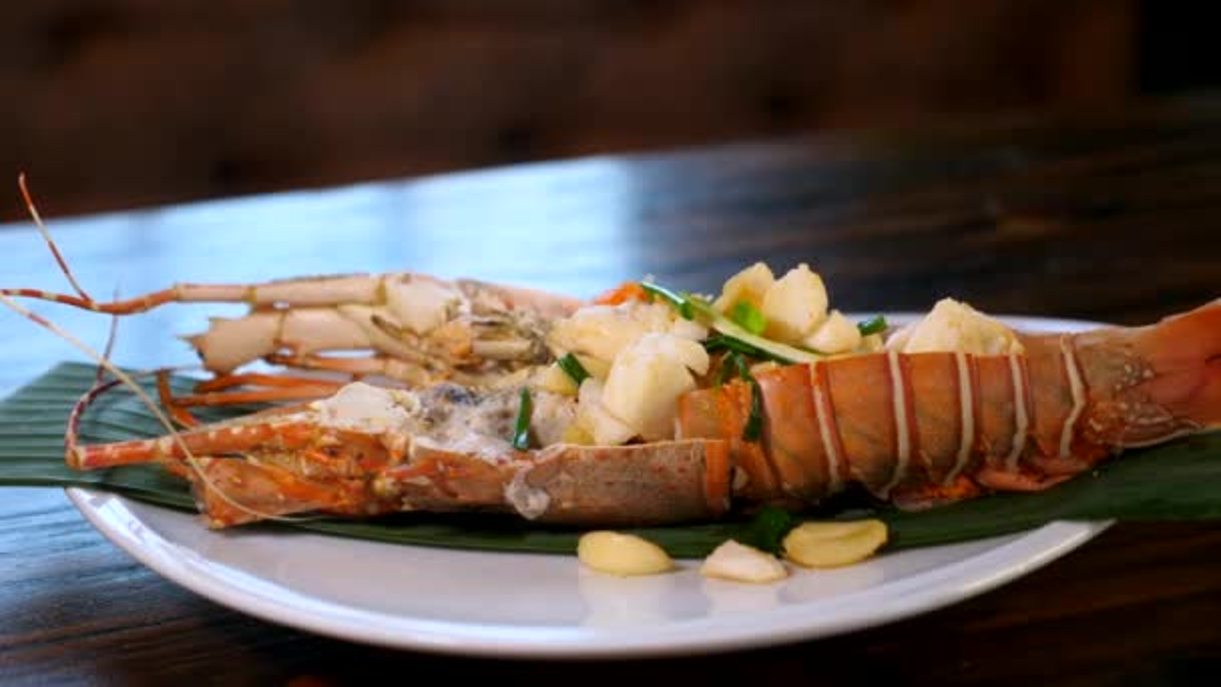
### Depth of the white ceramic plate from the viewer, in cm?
Approximately 59.2 cm.

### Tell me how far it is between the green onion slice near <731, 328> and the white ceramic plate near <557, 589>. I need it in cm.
Approximately 10.3 cm.

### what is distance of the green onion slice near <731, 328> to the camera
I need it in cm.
Approximately 65.6 cm.

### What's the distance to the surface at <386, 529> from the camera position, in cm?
Approximately 63.6 cm.

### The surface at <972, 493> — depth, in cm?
Approximately 63.9 cm.

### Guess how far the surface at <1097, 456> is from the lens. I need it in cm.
Approximately 64.2 cm.

